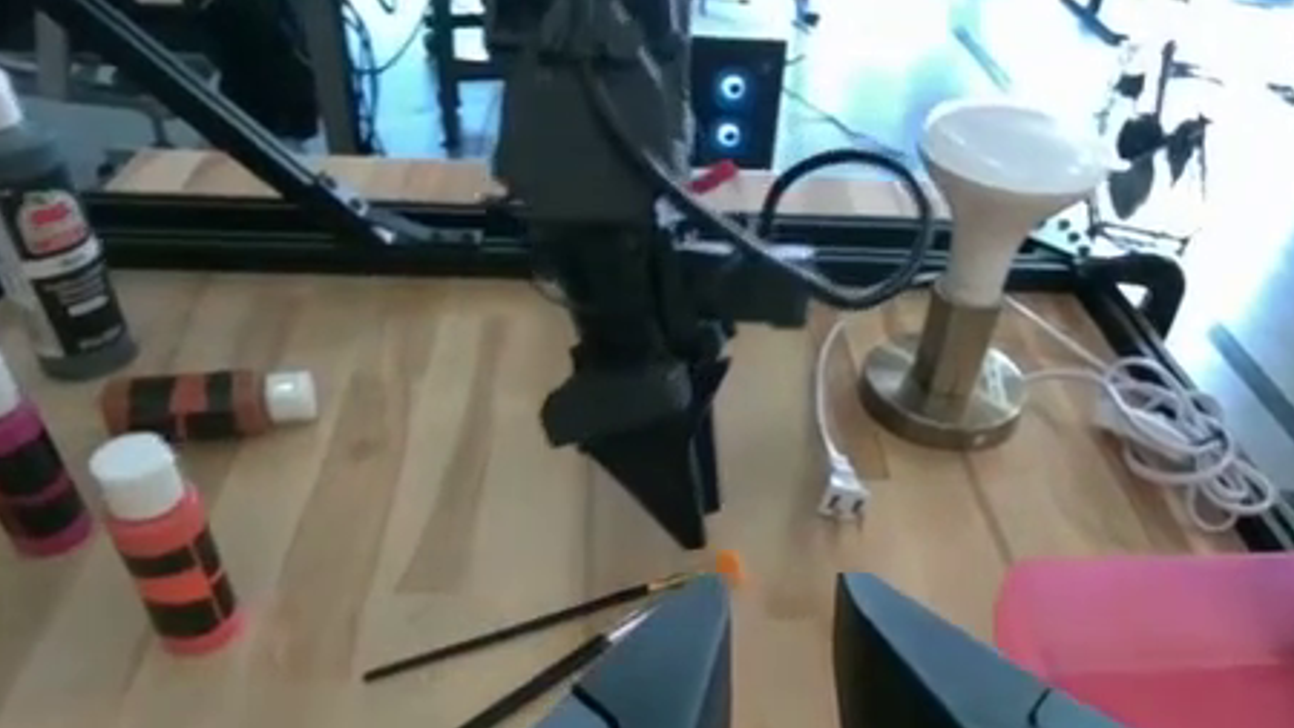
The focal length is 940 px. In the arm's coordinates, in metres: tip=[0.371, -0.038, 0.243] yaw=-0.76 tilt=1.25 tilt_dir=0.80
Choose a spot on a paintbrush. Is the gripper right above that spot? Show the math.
Paintbrush: pixel (464, 645)
Spot straight below the gripper: below the image
Error right in the image ≈ -0.111 m
Error up in the image ≈ 0.197 m
Image right, in the arm's axes = (cos(yaw), sin(yaw)) = (cos(-0.76), sin(-0.76)) = (0.725, -0.689)
Image up, in the arm's axes = (-sin(yaw), cos(yaw)) = (0.689, 0.725)
Move = error right × image right + error up × image up = -0.111 × (0.725, -0.689) + 0.197 × (0.689, 0.725) = (0.055, 0.219) m
Goal = tip + move = (0.371, -0.038) + (0.055, 0.219) = (0.426, 0.181) m
Distance to move = √(0.055² + 0.219²) = 0.226 m
Lined up (within 0.02 m)? 0.226 ≥ 0.02, so no
